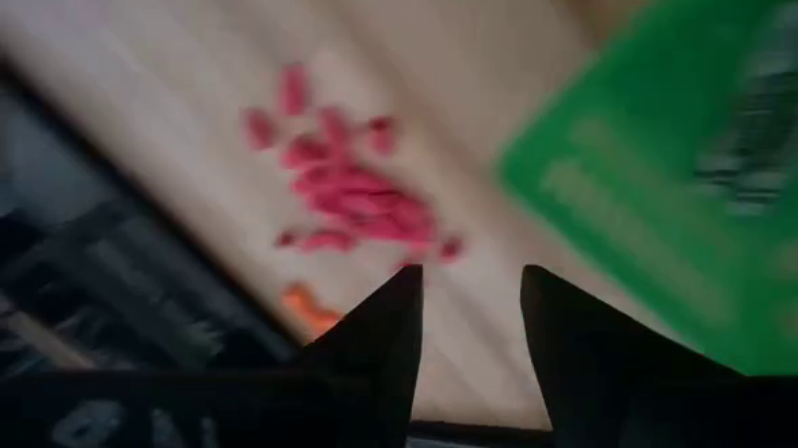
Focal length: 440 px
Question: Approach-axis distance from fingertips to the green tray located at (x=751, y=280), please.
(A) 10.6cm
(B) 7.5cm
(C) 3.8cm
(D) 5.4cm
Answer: (C) 3.8cm

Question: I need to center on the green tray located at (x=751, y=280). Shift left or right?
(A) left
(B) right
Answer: (B) right

